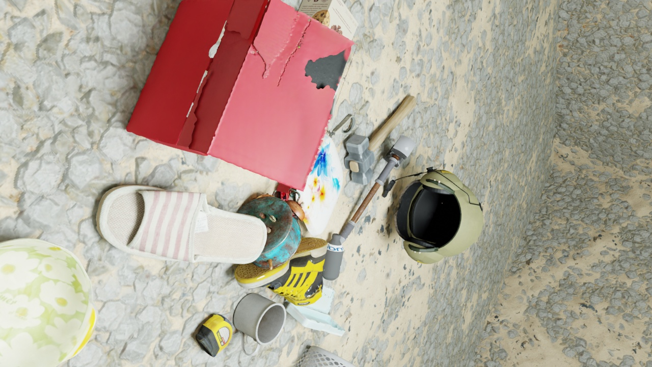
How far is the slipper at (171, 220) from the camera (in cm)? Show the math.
Edges: (96, 214), (266, 238)
True size parallel to the image plane: about 25.6 cm
Apparent size = sqrt((266 - 96)^2 + (238 - 214)^2) = 172 px
Focal length: about 470 px
Depth = focal length * true size / apparent size = 470 * 25.6 / 172 = 70.0 cm
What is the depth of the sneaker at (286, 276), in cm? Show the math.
Edges: (234, 271), (325, 271)
True size parallel to the image plane: about 18.1 cm
Apparent size = 325 - 234 = 91 px
Depth = focal length * true size / apparent size = 470 * 18.1 / 91 = 93.5 cm
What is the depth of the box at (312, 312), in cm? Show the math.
Edges: (286, 301), (344, 333)
True size parallel to the image plane: about 15.3 cm
Apparent size = sqrt((344 - 286)^2 + (333 - 301)^2) = 66 px
Depth = focal length * true size / apparent size = 470 * 15.3 / 66 = 109.0 cm
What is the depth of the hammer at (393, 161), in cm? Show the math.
Edges: (410, 139), (339, 234)
True size parallel to the image plane: about 30.1 cm
Apparent size = sqrt((410 - 339)^2 + (234 - 139)^2) = 119 px
Depth = focal length * true size / apparent size = 470 * 30.1 / 119 = 118.9 cm
